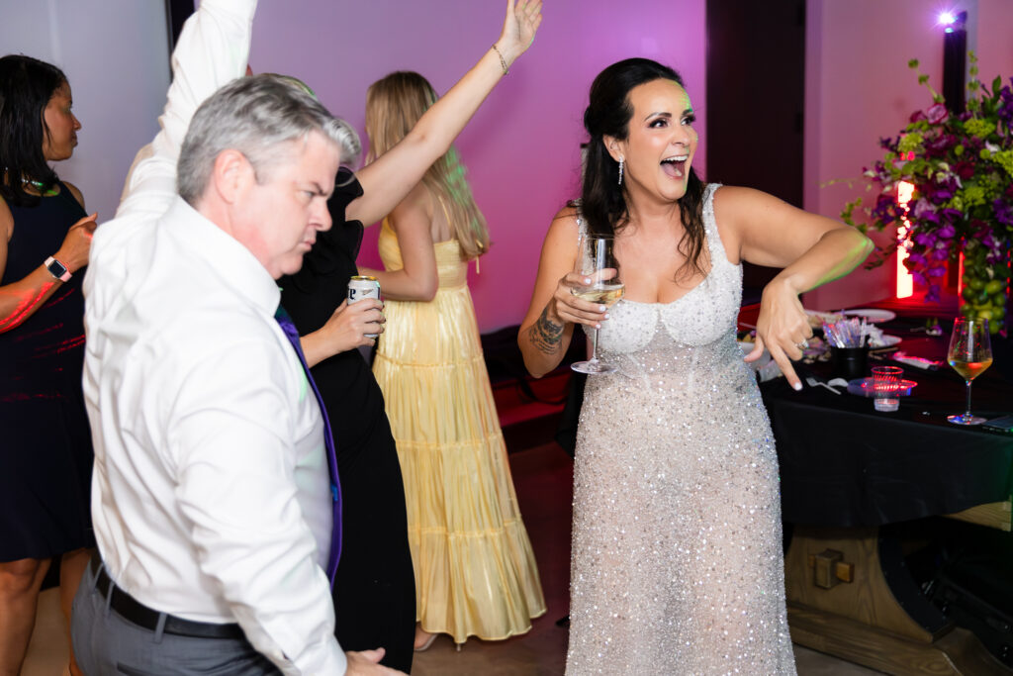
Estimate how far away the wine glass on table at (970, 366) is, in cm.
247.5
